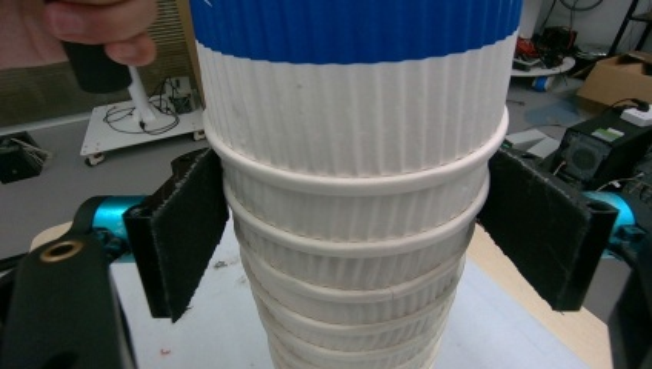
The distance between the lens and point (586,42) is 2.7 metres.
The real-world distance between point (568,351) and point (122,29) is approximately 0.4 metres.
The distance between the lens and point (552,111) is 2.2 metres.
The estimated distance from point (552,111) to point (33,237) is 2.9 metres.
